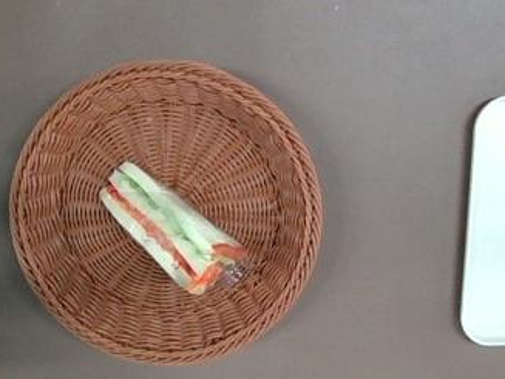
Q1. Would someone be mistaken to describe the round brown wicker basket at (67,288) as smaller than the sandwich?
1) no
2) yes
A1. 2

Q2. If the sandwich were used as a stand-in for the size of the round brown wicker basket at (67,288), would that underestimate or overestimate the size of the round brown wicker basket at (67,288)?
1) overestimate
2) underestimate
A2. 2

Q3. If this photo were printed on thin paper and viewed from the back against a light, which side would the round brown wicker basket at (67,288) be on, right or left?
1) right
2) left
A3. 1

